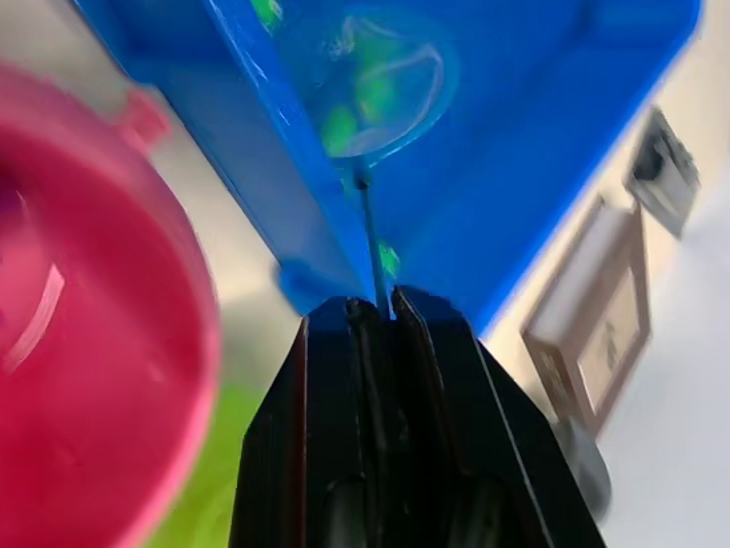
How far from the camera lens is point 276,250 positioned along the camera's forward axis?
22.4 centimetres

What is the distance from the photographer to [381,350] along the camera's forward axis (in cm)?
7.3

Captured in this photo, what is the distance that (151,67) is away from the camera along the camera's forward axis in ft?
0.529

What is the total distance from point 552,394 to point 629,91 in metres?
0.314

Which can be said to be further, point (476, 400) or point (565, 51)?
point (565, 51)

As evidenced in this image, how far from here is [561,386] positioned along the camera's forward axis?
0.498 m

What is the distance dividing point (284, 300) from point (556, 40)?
0.240m

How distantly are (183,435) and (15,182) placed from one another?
82mm

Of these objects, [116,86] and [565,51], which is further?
[565,51]

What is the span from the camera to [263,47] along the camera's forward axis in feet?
0.376

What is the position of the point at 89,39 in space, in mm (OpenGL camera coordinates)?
(-85, 72, -155)

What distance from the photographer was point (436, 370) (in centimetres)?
6.5

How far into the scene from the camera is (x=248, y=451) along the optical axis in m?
0.061

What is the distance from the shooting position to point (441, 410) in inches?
2.40

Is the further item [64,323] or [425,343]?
[64,323]

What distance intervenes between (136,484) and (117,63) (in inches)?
4.95

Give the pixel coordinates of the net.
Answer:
(370, 80)

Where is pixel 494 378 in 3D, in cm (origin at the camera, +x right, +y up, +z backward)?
(1.6, -1.3, -6.6)
